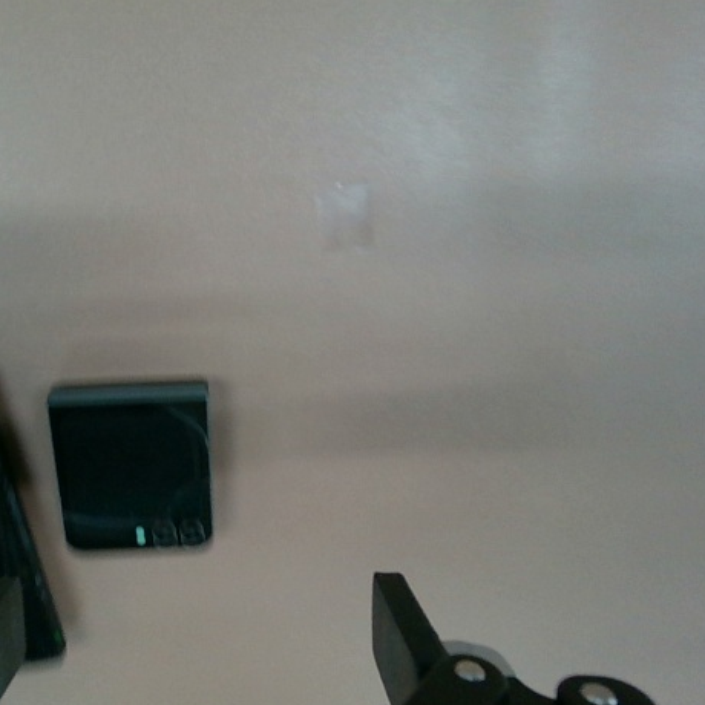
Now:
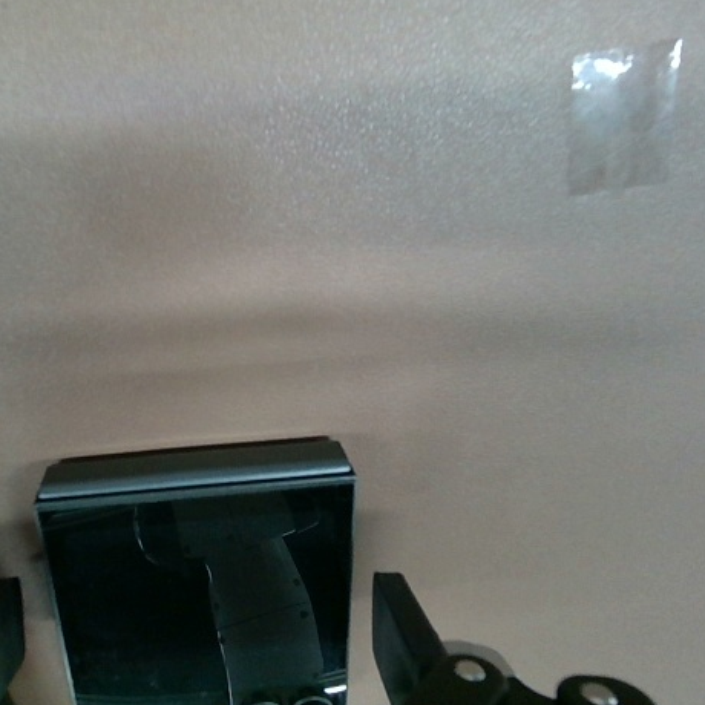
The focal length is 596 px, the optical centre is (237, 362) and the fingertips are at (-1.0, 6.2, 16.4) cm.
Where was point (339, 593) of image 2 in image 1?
[203, 460]
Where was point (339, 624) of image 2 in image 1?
[202, 478]
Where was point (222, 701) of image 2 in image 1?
[142, 520]
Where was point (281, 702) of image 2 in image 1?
[174, 522]
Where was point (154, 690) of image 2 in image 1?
[106, 512]
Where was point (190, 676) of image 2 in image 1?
[126, 505]
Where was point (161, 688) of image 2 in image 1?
[110, 511]
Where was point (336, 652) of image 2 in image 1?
[205, 497]
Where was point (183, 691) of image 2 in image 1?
[121, 513]
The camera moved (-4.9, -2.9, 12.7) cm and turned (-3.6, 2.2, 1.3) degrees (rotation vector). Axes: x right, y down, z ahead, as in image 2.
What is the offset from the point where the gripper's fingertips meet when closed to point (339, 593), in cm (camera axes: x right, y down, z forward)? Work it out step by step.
Same point in image 1: (203, 460)
Lens distortion: small
With the camera's turn undone = (203, 460) rotated by (3.6, -2.2, -1.3) degrees = (182, 423)
Shift in y = 423 - 593 = -170 px
Pixels from centre = 423 - 362 = 61 px
Depth = (focal length * move down - pixels from centre * move ahead) / shift = (596 * (-2.9) - 61 * 12.7) / (-170) = (-1728.4 - 774.7) / (-170) = -2503.1 / (-170) = 14.7 cm
Right of the camera = (x - centre x) * depth / focal length = (339 - 237) * 14.7 / 596 = 2.5 cm
Down from the camera = (y - centre y) * depth / focal length = (593 - 362) * 14.7 / 596 = 5.7 cm
Offset = (right, down, depth) - fingertips = (2.5, 5.7, 14.7) - (-1.0, 6.2, 16.4) = (3.5, -0.5, -1.7) cm
If I closed now, would that point be between the fingertips? maybe
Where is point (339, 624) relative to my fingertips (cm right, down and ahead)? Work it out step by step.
Same point in image 1: (202, 478)
Lens distortion: small
With the camera's turn undone = (202, 478) rotated by (3.6, -2.2, -1.3) degrees = (182, 441)
Shift in y = 441 - 624 = -183 px
Pixels from centre = 441 - 362 = 79 px
Depth = (focal length * move down - pixels from centre * move ahead) / shift = (596 * (-2.9) - 79 * 12.7) / (-183) = (-1728.4 - 1003.3) / (-183) = -2731.7 / (-183) = 14.9 cm
Right of the camera = (x - centre x) * depth / focal length = (339 - 237) * 14.9 / 596 = 2.5 cm
Down from the camera = (y - centre y) * depth / focal length = (624 - 362) * 14.9 / 596 = 6.6 cm
Offset = (right, down, depth) - fingertips = (2.5, 6.6, 14.9) - (-1.0, 6.2, 16.4) = (3.5, 0.4, -1.5) cm
If I closed now, would that point be between the fingertips? maybe
